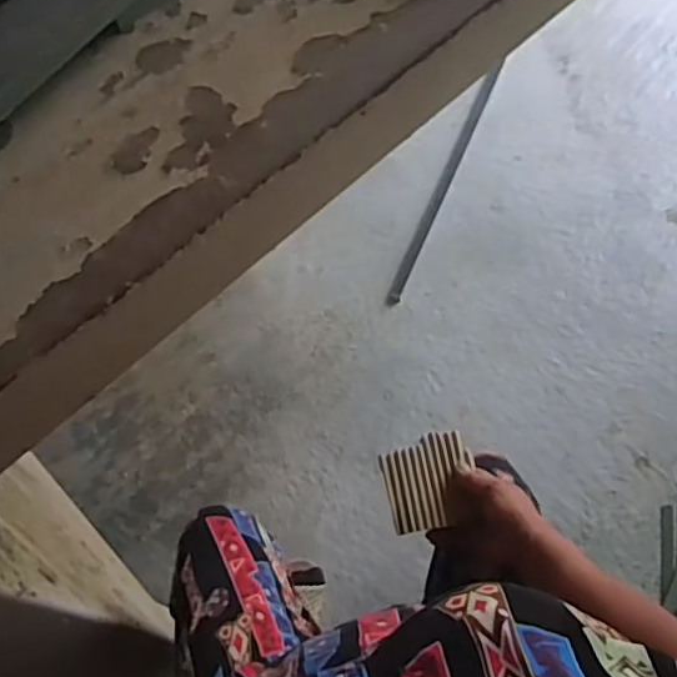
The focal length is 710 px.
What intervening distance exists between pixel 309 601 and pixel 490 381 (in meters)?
0.51

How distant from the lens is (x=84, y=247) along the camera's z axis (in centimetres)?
42.2

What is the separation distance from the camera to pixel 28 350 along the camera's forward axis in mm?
390

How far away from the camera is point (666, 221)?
57.54 inches

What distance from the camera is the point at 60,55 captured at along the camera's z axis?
1.545ft

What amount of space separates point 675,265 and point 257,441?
893 mm

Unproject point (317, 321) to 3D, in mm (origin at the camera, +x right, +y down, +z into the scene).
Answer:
(-40, -31, 1385)

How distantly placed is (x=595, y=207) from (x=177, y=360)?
35.60 inches

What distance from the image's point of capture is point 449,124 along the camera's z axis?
160.9cm

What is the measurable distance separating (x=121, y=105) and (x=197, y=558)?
1.469 ft

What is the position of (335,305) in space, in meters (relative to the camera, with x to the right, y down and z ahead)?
(-0.006, -0.064, 1.399)

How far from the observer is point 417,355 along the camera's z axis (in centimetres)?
133.7

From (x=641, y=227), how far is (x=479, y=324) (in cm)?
41.5

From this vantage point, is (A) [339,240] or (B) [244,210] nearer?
(B) [244,210]

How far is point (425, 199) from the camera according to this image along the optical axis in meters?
1.50

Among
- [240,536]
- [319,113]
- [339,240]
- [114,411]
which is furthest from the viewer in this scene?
[339,240]

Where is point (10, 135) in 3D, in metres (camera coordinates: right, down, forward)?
(-0.208, -0.128, 0.467)

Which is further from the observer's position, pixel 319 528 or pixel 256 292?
pixel 256 292

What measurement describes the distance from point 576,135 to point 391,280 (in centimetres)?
57.6

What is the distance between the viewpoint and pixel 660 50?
5.475 feet

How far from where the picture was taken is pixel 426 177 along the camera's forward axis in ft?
5.05

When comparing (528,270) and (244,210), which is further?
(528,270)

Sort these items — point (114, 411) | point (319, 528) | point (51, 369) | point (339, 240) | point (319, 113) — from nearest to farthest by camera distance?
point (51, 369) < point (319, 113) < point (319, 528) < point (114, 411) < point (339, 240)
